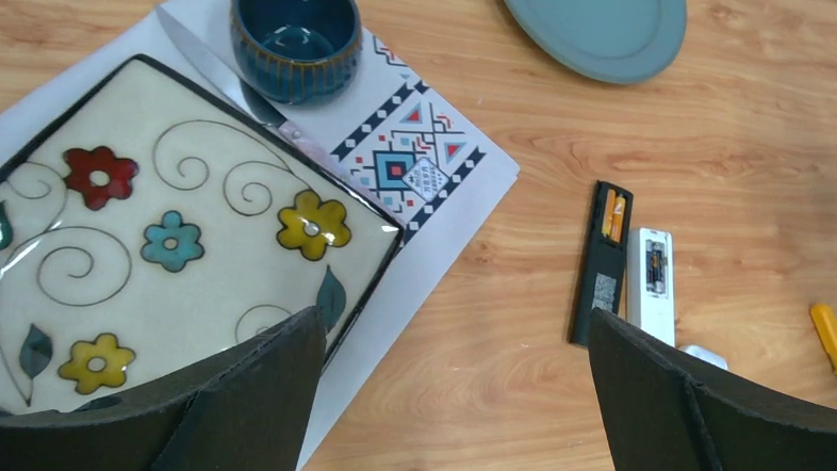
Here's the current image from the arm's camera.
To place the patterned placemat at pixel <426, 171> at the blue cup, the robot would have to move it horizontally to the left in the image.
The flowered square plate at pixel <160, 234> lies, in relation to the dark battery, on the left side of it in the image.
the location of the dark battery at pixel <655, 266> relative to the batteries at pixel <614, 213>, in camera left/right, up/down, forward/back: 3.3 centimetres right, 4.7 centimetres down and 0.7 centimetres back
